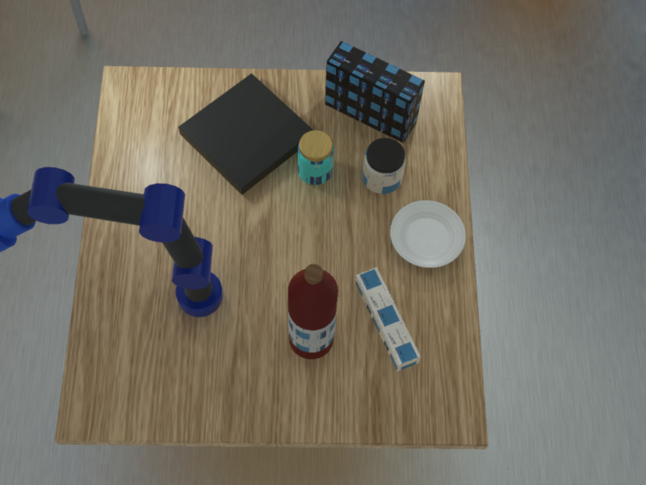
Q: I'd like to know how much farther point x=471, y=128 is than the jar at x=383, y=166 from where the camera is.
A: Around 0.93 meters.
Q: is point x=229, y=134 nearer to camera compared to point x=597, y=428
(yes/no)
A: Yes.
Q: Would you say the box at x=245, y=132 sits under 1 meter away from the camera? (yes/no)
A: No.
Q: Does the plate at x=428, y=234 appear closer to the camera than point x=630, y=411 in this picture? (yes/no)
A: Yes.
Q: Point x=365, y=119 — depth?
A: Around 2.07 meters.
Q: Camera distance of point x=210, y=111?
A: Around 2.06 meters.
